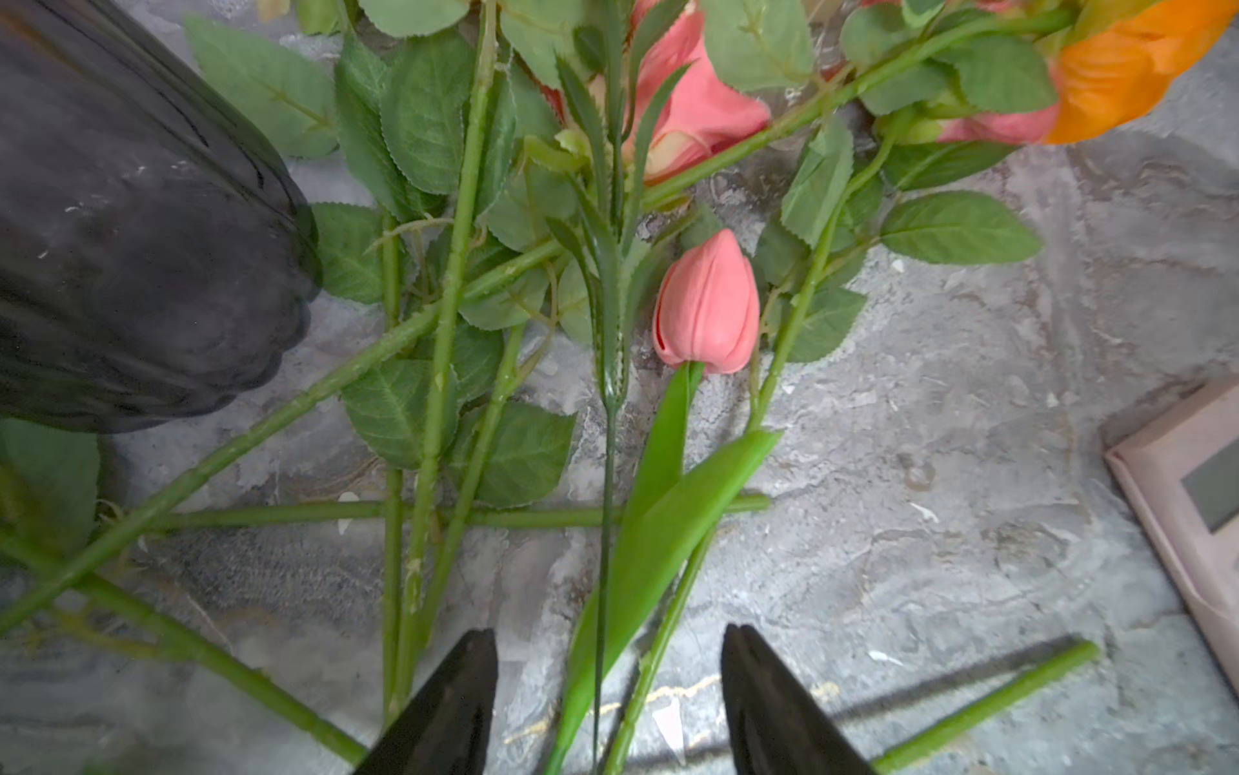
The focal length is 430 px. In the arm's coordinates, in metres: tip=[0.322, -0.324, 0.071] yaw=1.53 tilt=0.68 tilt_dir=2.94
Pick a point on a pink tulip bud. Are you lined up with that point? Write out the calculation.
Pink tulip bud: at (707, 310)
Going straight down, the gripper lands at: (590, 593)
Gap right in the image ≈ 0.035 m
Gap up in the image ≈ 0.082 m
Image right, in the arm's axes = (cos(yaw), sin(yaw)) = (cos(1.53), sin(1.53)) = (0.041, 0.999)
Image up, in the arm's axes = (-sin(yaw), cos(yaw)) = (-0.999, 0.041)
Move = gap right * image right + gap up * image up = 0.035 * (0.041, 0.999) + 0.082 * (-0.999, 0.041) = (-0.080, 0.038) m
Target = tip + move = (0.322, -0.324) + (-0.080, 0.038) = (0.242, -0.286) m
Distance to move = sqrt((-0.080)^2 + 0.038^2) = 0.089 m
Lined up (within 0.02 m)? 0.089 >= 0.02, so no
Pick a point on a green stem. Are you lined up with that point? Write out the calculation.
Green stem: at (100, 590)
Going straight down, the gripper lands at: (590, 593)
Gap right in the image ≈ -0.138 m
Gap up in the image ≈ 0.006 m
Image right, in the arm's axes = (cos(yaw), sin(yaw)) = (cos(1.53), sin(1.53)) = (0.041, 0.999)
Image up, in the arm's axes = (-sin(yaw), cos(yaw)) = (-0.999, 0.041)
Move = gap right * image right + gap up * image up = -0.138 * (0.041, 0.999) + 0.006 * (-0.999, 0.041) = (-0.012, -0.138) m
Target = tip + move = (0.322, -0.324) + (-0.012, -0.138) = (0.310, -0.462) m
Distance to move = sqrt((-0.012)^2 + (-0.138)^2) = 0.139 m
Lined up (within 0.02 m)? 0.139 >= 0.02, so no
